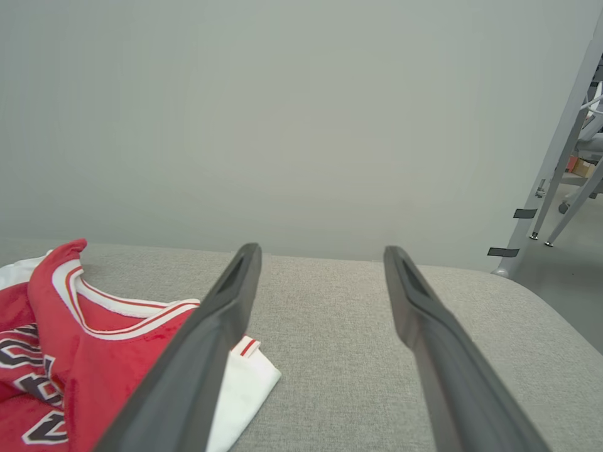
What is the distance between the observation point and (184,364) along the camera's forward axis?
65 millimetres

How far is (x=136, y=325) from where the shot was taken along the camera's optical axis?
0.275m

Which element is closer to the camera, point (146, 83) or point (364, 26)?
point (364, 26)

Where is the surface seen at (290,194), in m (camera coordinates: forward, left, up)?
(0.613, 0.022, 0.062)

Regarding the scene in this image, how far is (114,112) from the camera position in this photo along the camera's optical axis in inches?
21.91

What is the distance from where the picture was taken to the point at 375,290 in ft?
1.203

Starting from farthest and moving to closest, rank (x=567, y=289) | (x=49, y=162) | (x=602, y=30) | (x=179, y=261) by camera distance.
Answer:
(x=567, y=289) → (x=49, y=162) → (x=602, y=30) → (x=179, y=261)

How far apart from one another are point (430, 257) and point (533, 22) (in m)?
0.451

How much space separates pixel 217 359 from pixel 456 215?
641 mm

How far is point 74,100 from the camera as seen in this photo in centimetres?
54.9

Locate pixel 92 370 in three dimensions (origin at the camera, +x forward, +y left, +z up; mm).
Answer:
(194, 132, -91)

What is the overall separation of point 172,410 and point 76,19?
66.4 centimetres

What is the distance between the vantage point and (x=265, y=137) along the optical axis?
22.18 inches

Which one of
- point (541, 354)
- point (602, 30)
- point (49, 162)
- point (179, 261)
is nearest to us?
point (541, 354)

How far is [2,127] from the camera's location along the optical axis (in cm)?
57.9

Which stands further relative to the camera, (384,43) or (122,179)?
(122,179)

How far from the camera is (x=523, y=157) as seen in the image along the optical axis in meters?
0.556

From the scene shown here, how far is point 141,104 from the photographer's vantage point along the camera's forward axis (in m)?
0.548

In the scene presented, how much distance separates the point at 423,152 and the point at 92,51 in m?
0.599

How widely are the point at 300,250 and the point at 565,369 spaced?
47.3cm

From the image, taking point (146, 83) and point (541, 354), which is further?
point (146, 83)

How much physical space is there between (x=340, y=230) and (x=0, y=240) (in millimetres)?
543

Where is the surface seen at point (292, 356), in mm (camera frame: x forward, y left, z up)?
(262, 8, -112)
